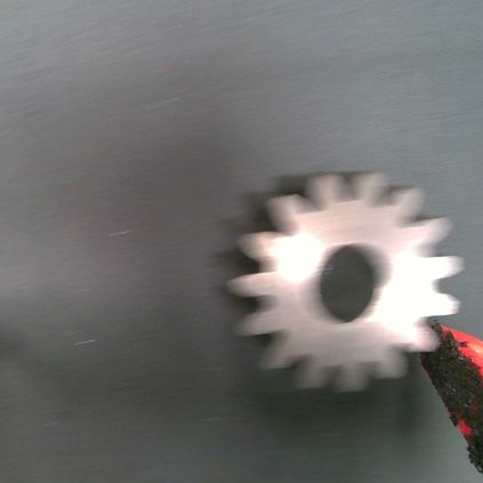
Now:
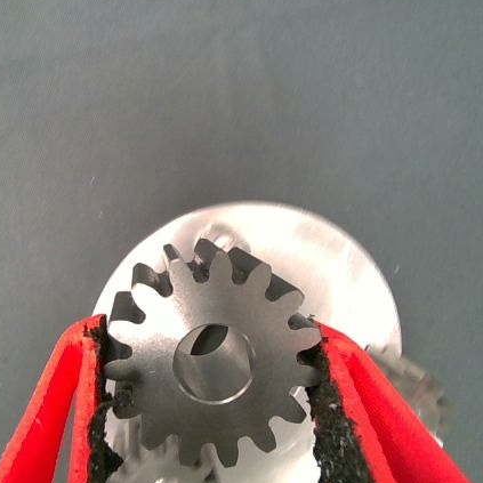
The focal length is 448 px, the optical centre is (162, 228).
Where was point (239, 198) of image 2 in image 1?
out of view
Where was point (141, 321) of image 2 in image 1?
moved
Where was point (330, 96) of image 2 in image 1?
out of view
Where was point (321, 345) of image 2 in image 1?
on the gripper
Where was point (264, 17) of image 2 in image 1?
out of view
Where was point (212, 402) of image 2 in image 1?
moved
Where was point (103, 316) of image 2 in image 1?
on the gripper
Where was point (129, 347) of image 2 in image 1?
moved
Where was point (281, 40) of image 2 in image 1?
out of view
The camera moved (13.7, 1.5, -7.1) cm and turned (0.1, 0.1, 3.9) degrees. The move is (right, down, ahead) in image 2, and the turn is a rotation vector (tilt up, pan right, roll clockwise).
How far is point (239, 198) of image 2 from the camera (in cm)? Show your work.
Same point in image 1: out of view, so can't triangulate
Depth by eye ~ 19.2 cm
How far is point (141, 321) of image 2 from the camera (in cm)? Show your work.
Same point in image 1: it moved, so can't triangulate
Depth by eye ~ 8.4 cm
